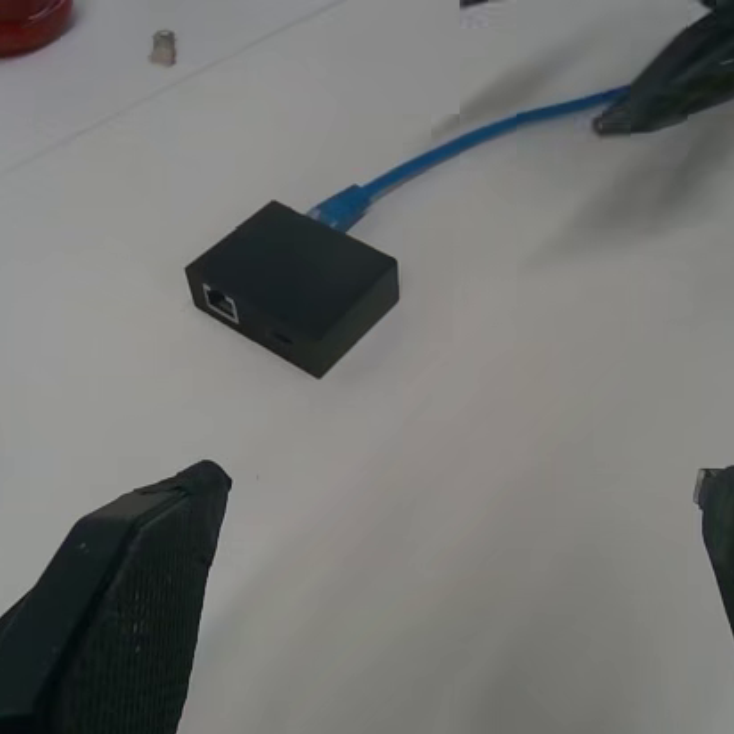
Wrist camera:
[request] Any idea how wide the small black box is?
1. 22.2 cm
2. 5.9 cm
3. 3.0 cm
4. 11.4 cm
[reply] 2. 5.9 cm
